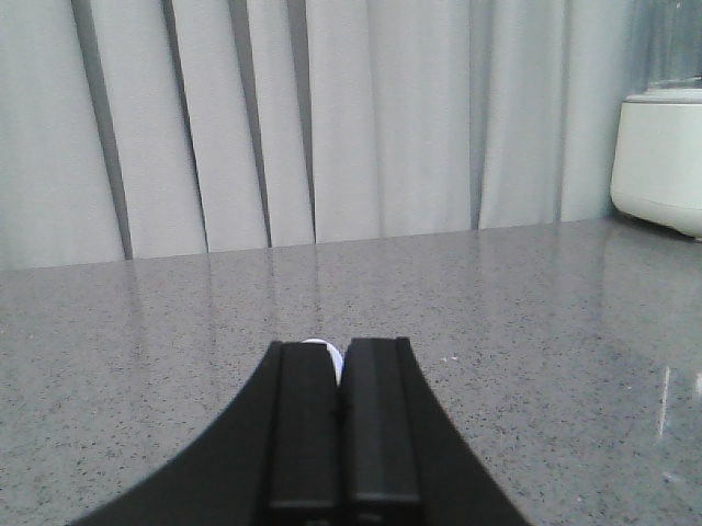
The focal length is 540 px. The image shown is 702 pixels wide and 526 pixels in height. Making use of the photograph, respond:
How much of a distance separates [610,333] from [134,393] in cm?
37.5

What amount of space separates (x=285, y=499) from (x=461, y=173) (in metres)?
0.71

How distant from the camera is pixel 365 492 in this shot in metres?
0.07

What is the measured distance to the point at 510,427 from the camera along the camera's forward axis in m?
0.34

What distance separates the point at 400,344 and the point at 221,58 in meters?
0.61

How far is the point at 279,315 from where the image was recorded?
1.683 feet

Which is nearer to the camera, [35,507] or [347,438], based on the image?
[347,438]

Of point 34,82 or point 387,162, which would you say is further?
point 387,162

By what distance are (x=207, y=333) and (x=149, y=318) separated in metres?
0.07

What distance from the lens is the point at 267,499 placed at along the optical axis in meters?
0.07

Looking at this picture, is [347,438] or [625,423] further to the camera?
[625,423]

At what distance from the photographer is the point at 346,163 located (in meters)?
0.71

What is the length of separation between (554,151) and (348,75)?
31.5 cm

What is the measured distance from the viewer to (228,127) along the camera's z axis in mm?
671

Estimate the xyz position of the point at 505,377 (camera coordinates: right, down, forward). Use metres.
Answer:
(0.119, 0.099, 0.392)

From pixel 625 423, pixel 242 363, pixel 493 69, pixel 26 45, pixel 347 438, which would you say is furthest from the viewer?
pixel 493 69

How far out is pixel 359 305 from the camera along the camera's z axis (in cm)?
52.9

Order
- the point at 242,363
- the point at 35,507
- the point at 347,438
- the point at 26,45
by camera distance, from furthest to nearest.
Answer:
the point at 26,45 → the point at 242,363 → the point at 35,507 → the point at 347,438

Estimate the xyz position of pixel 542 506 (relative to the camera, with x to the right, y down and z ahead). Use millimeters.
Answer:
(102, 135, 277)

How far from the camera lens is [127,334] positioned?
0.49 m

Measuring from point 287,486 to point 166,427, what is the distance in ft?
1.03

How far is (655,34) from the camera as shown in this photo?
68.7 centimetres

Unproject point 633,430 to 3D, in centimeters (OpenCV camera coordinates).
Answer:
(17.7, 11.5, 33.0)
